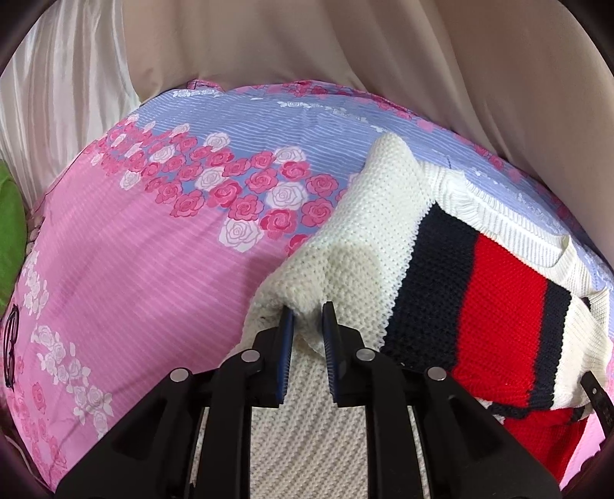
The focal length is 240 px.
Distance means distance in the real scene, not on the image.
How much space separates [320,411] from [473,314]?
4.91 inches

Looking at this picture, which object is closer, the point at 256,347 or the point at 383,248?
the point at 256,347

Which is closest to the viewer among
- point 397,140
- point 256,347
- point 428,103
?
point 256,347

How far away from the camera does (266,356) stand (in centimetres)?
8.1

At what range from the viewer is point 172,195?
0.702ft

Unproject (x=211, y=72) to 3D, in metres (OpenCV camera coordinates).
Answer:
(-0.219, -0.406, 0.396)

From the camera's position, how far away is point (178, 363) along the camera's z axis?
13.3cm

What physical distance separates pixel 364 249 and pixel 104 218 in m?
0.277

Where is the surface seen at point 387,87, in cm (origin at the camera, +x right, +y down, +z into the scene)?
(14.5, -29.2, 33.4)

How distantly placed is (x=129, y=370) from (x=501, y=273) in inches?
12.39

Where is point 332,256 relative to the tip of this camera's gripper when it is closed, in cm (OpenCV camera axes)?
(1.5, -3.1, 0.8)

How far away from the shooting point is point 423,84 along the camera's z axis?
27.8cm

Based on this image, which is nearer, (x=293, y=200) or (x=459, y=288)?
(x=459, y=288)

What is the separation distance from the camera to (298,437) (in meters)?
0.103

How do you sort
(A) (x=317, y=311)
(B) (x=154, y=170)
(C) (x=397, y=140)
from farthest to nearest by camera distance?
(B) (x=154, y=170)
(C) (x=397, y=140)
(A) (x=317, y=311)

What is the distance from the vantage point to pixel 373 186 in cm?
16.5

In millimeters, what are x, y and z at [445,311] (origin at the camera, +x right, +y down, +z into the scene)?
(96, 43, 139)

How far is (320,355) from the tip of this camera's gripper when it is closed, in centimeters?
3.0

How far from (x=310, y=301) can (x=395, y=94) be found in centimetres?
41.0

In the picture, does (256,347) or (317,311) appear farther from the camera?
(317,311)

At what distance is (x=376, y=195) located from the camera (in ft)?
0.531

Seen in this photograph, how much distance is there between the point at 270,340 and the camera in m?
0.092

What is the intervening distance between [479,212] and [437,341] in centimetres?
15.5

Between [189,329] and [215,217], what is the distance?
0.328 feet

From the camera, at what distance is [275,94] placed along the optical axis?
1.188 feet

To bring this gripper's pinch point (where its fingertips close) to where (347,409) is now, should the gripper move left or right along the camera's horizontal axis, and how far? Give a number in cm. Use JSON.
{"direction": "right", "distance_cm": 2.3}

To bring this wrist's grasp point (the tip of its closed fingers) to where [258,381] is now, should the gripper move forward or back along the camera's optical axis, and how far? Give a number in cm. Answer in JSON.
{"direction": "back", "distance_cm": 6.0}
